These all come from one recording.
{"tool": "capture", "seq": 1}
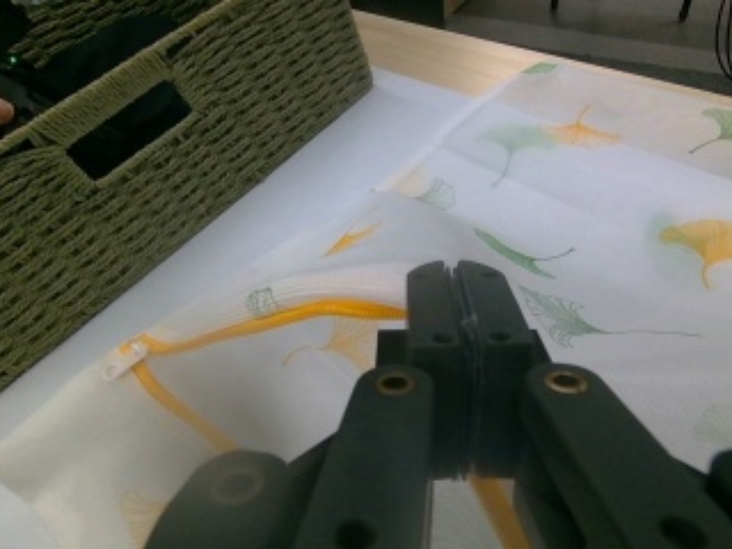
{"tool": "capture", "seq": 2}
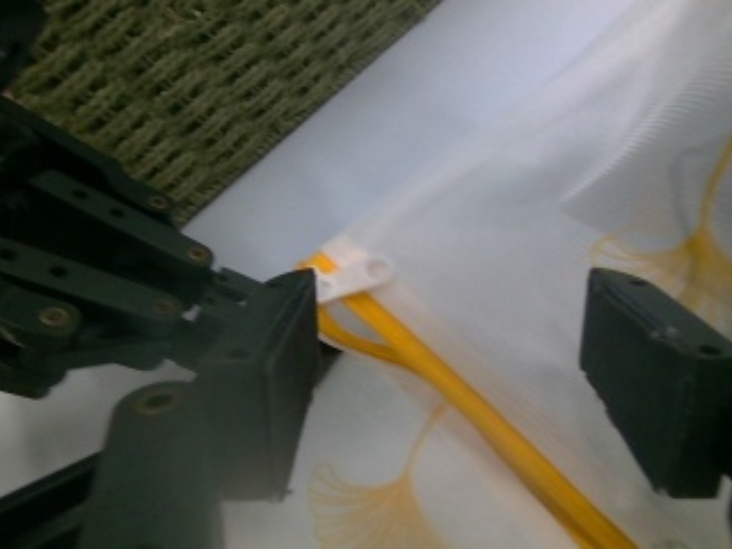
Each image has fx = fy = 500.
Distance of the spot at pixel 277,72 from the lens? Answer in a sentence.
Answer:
Looking through the camera, the spot at pixel 277,72 is about 245 millimetres away.
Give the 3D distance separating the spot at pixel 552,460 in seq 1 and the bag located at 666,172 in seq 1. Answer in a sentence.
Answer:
The actual distance between the spot at pixel 552,460 in seq 1 and the bag located at 666,172 in seq 1 is close to 296 millimetres.
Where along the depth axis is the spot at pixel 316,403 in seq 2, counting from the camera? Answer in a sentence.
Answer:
The depth of the spot at pixel 316,403 in seq 2 is 177 millimetres.
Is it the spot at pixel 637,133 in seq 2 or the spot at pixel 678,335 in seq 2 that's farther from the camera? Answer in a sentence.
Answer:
When the spot at pixel 637,133 in seq 2 and the spot at pixel 678,335 in seq 2 are compared by camera distance, the farther is the spot at pixel 637,133 in seq 2.
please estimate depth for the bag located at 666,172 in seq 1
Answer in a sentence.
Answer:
From the look of it, the bag located at 666,172 in seq 1 is 292 millimetres from the camera.
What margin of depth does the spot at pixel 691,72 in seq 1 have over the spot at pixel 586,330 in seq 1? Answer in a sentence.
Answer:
The depth gap between the spot at pixel 586,330 in seq 1 and the farther spot at pixel 691,72 in seq 1 is 1023 millimetres.
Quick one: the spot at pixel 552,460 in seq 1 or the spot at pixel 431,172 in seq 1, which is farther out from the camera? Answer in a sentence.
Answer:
Between the spot at pixel 431,172 in seq 1 and the spot at pixel 552,460 in seq 1, the greater distance from the camera belongs to the spot at pixel 431,172 in seq 1.
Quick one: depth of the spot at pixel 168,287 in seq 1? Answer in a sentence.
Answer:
The range from the camera to the spot at pixel 168,287 in seq 1 is 365 millimetres.
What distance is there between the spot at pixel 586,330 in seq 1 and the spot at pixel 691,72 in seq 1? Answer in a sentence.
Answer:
The vector from the spot at pixel 586,330 in seq 1 to the spot at pixel 691,72 in seq 1 has a length of 1407 millimetres.
